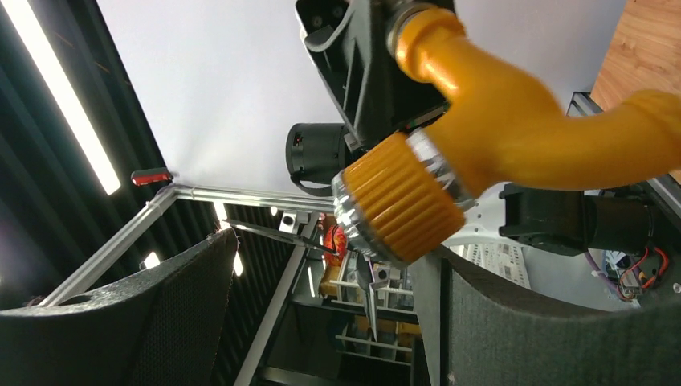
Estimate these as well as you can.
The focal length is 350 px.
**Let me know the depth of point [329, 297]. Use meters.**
4.356 meters

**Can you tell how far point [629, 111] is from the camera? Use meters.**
0.087 meters

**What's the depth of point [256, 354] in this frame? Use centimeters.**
370.7 centimeters

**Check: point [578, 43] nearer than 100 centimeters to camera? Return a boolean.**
True

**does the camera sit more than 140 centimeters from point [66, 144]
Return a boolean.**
True

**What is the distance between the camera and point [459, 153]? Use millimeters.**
103 millimeters

